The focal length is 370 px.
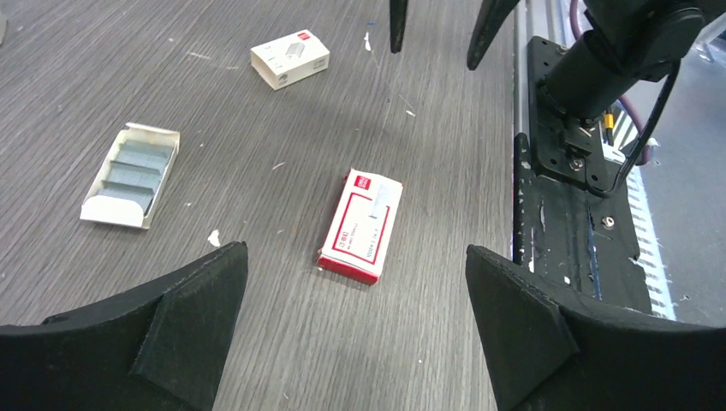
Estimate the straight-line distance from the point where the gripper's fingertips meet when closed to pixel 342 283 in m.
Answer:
0.076

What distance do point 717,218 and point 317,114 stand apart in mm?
380

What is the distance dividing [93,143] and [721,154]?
0.587 meters

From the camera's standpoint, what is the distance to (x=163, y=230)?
0.206 m

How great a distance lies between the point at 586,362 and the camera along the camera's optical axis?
0.229 ft

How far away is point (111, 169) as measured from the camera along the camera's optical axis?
0.202m

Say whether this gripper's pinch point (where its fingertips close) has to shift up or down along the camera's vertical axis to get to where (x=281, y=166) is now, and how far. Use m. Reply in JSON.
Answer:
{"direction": "up", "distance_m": 0.046}

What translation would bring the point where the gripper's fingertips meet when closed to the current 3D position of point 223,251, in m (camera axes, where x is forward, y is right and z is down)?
(-0.020, -0.046, -0.003)

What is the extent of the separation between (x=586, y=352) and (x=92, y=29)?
0.343m

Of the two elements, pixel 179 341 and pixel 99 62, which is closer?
pixel 179 341

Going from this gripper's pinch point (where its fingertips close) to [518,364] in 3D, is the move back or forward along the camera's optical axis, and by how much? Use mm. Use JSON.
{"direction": "back", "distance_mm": 49}

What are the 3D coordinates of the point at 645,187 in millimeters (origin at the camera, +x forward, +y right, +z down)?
(340, 263, -19)

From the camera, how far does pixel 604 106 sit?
32.7cm

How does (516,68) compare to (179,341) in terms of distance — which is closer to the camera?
(179,341)

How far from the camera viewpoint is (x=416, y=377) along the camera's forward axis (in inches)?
8.02

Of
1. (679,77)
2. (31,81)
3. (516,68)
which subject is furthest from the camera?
(679,77)

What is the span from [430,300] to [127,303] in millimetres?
177

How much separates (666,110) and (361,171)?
39.7 cm

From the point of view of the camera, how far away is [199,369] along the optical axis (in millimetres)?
105

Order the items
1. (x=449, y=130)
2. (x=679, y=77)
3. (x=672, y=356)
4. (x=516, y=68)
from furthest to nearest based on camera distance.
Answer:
(x=679, y=77)
(x=516, y=68)
(x=449, y=130)
(x=672, y=356)

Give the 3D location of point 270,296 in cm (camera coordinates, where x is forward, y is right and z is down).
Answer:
(20.4, -5.1, 4.9)

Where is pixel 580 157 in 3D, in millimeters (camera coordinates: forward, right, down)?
(318, 188, -43)

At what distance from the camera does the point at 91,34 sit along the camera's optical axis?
260mm

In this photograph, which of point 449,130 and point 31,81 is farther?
point 449,130

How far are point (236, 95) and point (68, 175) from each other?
11.6cm

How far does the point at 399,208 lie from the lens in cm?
25.7

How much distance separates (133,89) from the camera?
9.73 inches
